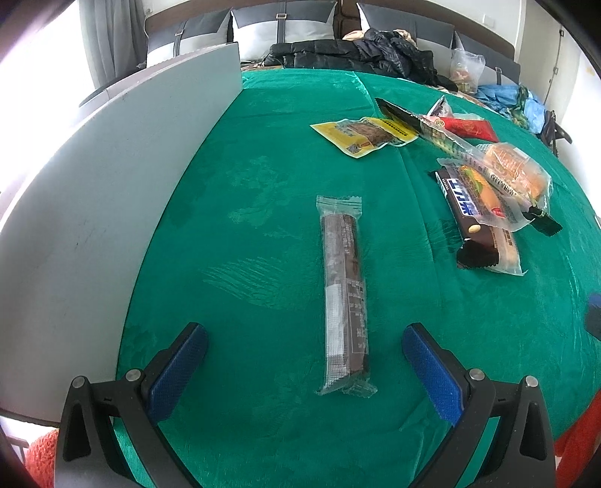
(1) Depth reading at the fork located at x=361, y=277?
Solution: No fork in view, so I can't say.
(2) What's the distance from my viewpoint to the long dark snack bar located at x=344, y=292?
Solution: About 10.7 centimeters.
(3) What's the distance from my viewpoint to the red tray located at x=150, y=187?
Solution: I can't find the red tray in this picture.
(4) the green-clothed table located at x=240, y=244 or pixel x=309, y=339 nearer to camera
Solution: I'd say pixel x=309, y=339.
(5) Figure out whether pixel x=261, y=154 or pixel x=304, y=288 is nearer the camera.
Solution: Pixel x=304, y=288 is the nearer one.
